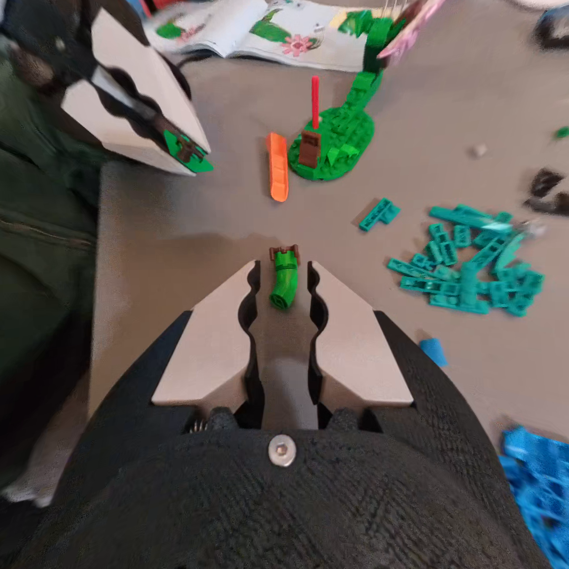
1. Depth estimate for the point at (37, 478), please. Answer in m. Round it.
about 0.25m
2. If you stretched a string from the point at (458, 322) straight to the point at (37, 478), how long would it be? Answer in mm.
about 423mm
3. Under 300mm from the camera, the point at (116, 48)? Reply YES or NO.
YES
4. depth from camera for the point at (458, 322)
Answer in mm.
about 150mm
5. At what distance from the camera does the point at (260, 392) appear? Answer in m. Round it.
about 0.15m
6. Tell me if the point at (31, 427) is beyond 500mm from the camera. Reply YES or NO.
NO
